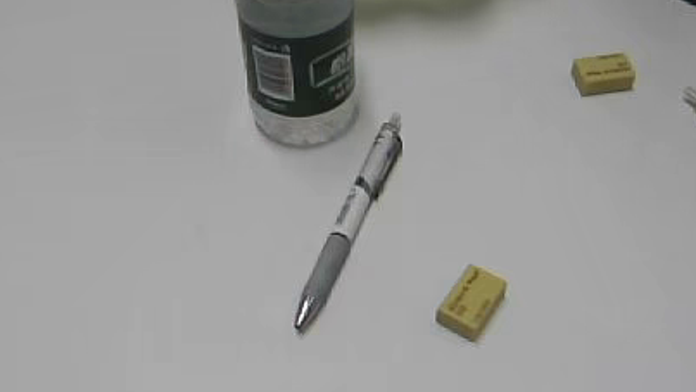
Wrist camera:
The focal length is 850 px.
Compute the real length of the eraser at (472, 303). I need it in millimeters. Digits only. 35
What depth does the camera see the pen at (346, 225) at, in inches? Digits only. 16.9
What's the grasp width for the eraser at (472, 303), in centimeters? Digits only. 2.4
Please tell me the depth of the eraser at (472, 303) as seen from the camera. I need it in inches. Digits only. 15.8
